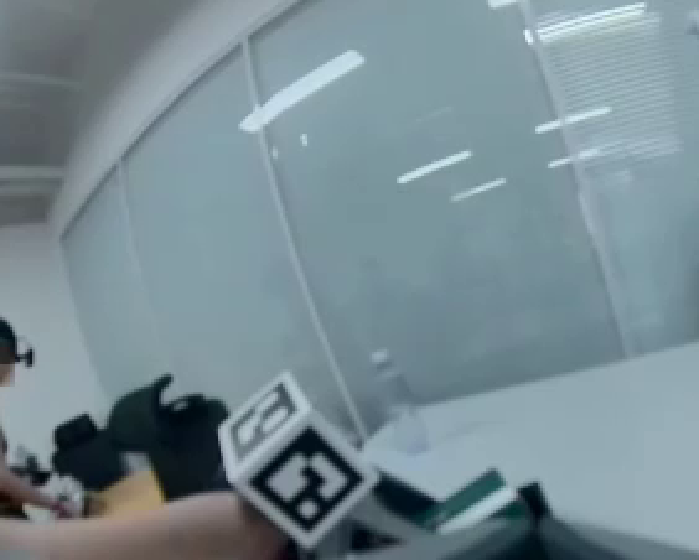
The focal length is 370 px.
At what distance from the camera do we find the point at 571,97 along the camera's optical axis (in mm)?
990

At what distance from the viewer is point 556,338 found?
1.06 m

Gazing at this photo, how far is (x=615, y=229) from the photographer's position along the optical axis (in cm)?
93.6

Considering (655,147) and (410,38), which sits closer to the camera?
(655,147)

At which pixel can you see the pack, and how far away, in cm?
[469, 509], 28.0 cm

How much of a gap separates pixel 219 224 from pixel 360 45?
969 millimetres

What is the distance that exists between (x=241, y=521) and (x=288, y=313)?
1.45m

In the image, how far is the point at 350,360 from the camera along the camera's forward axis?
1.52 meters

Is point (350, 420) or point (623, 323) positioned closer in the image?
point (623, 323)

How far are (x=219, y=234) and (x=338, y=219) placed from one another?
2.224ft

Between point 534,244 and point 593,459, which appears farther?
point 534,244

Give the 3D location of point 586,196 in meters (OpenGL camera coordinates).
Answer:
(0.684, 0.284, -0.981)

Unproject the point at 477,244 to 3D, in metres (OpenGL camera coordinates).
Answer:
(0.402, 0.127, -1.191)

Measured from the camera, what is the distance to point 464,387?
1.26 m

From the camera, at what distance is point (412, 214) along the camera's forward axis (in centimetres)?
131.5

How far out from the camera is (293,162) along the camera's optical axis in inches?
62.68

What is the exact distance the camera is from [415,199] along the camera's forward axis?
1.31 meters

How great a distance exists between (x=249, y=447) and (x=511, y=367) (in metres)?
1.12
